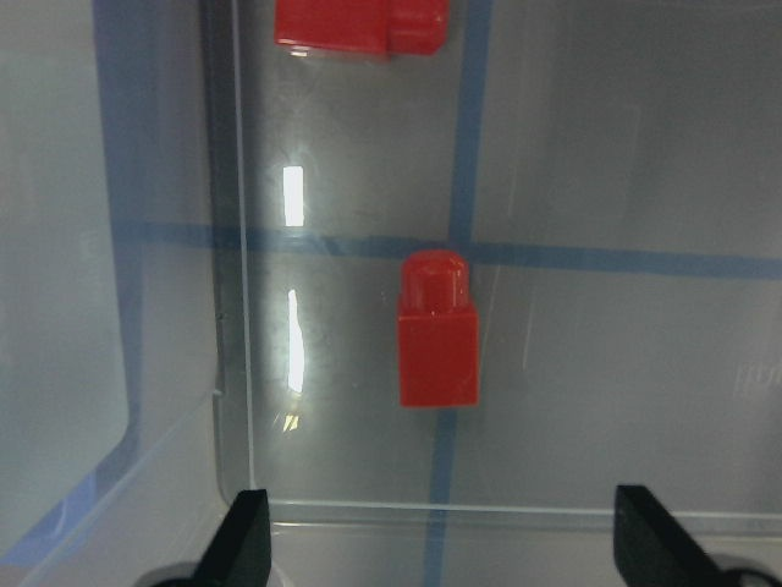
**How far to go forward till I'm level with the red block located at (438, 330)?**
6.6 centimetres.

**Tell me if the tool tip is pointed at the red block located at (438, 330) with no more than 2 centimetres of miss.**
No.

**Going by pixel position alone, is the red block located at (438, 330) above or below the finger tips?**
Above.

